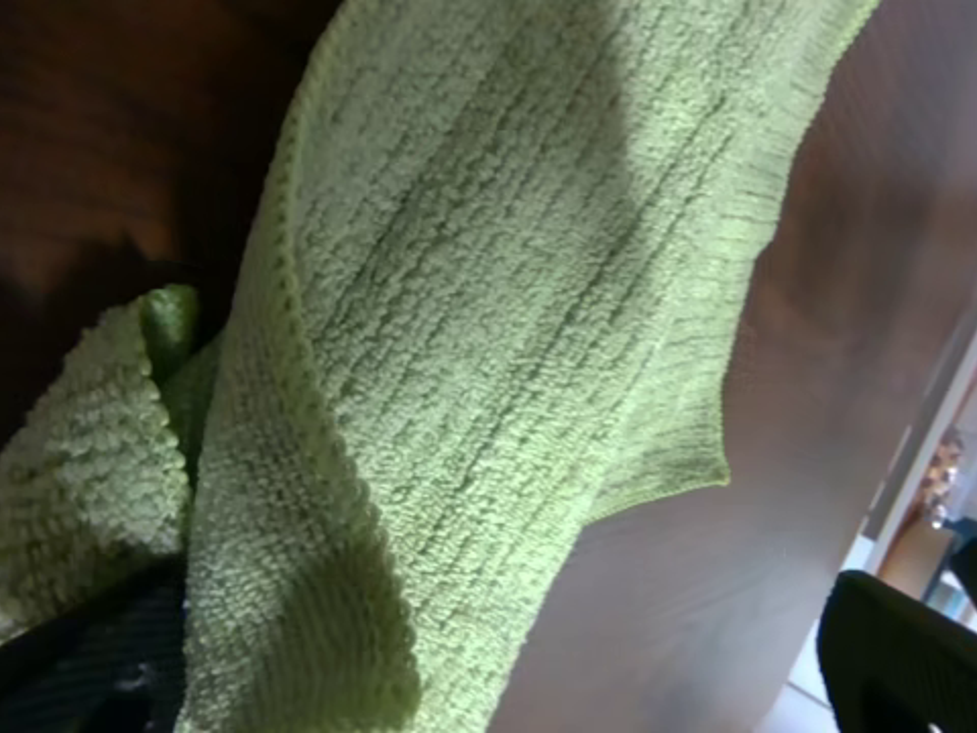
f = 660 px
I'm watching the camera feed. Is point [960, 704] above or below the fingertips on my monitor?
below
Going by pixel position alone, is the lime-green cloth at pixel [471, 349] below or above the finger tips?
above
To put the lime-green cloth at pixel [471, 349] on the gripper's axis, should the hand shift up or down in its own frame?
up
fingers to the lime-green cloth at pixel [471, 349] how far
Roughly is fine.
5 centimeters
